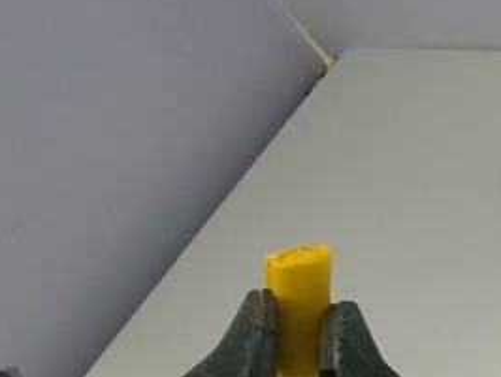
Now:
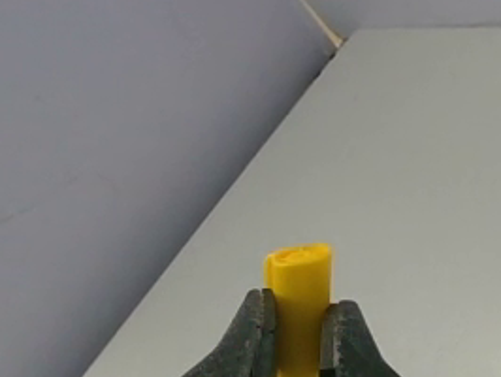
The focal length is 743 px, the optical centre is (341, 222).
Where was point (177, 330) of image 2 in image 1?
[169, 346]
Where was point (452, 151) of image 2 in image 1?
[441, 172]
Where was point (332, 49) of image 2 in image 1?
[323, 68]
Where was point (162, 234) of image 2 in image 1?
[155, 249]
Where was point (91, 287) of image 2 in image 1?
[84, 301]
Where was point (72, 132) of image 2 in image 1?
[66, 149]
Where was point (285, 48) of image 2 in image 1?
[277, 65]
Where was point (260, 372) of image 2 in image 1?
on the gripper
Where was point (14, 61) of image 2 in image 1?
[9, 79]
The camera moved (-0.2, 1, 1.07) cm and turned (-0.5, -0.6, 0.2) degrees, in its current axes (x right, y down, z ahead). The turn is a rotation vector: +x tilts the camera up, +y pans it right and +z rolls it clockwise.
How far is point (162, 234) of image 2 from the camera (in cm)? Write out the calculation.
In image 1: (155, 249)
Lens distortion: small
Without the rotation = (155, 249) rotated by (0.5, 0.6, -0.2) degrees = (163, 243)
Disparity in y = 243 - 234 = 9 px, too small to triangulate
Estimated depth ≈ 81.8 cm
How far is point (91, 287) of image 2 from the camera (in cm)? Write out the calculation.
In image 1: (84, 301)
Lens distortion: small
Without the rotation = (84, 301) rotated by (0.5, 0.6, -0.2) degrees = (93, 295)
Disparity in y = 295 - 287 = 8 px, too small to triangulate
Estimated depth ≈ 78.0 cm
